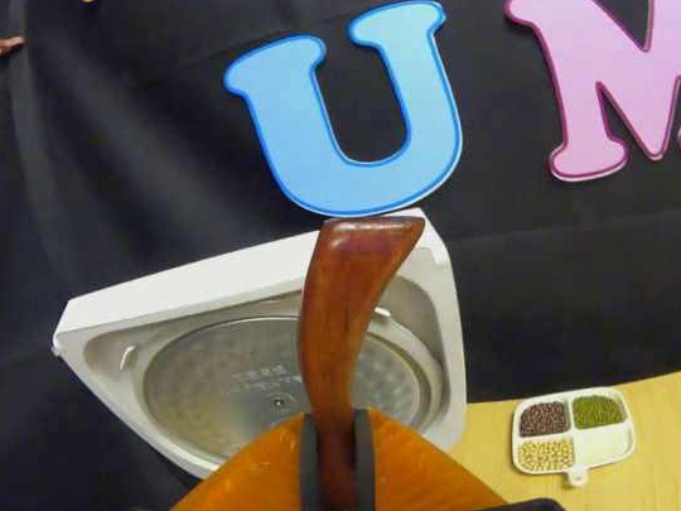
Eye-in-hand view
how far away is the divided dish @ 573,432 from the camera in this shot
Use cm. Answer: ~40.7 centimetres
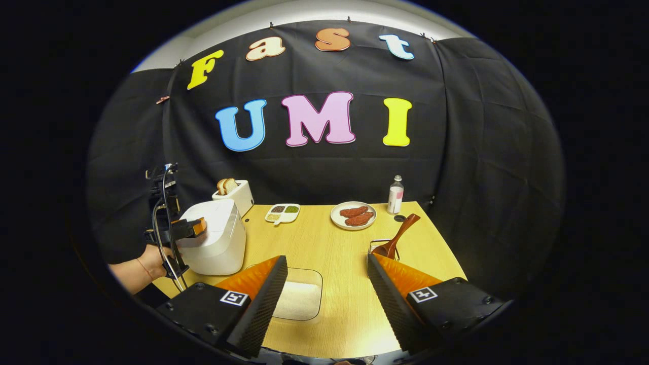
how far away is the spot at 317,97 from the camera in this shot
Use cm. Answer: ~69.4 centimetres
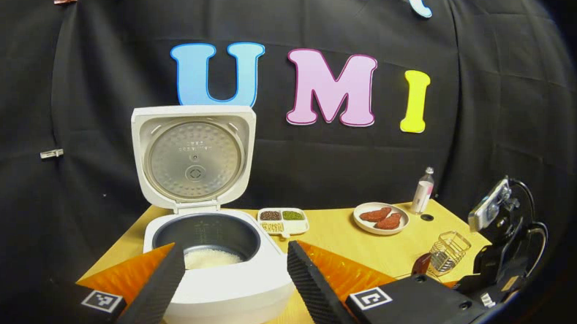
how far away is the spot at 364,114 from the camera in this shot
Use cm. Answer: ~81.9 centimetres
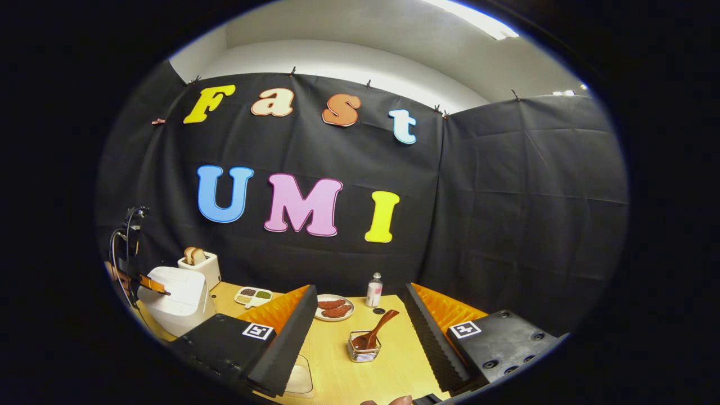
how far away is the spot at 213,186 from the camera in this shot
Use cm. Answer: ~65.7 centimetres
